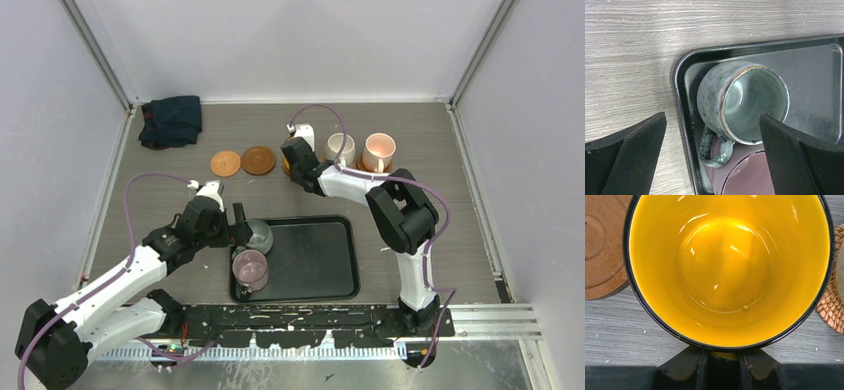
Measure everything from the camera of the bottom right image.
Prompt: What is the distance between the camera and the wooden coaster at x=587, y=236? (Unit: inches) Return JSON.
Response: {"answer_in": 7.5}

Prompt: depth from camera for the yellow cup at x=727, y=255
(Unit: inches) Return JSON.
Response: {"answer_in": 5.3}

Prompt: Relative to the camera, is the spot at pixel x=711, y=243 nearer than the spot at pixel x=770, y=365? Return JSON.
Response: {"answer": false}

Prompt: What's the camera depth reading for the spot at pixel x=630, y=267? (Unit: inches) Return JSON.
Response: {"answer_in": 3.6}

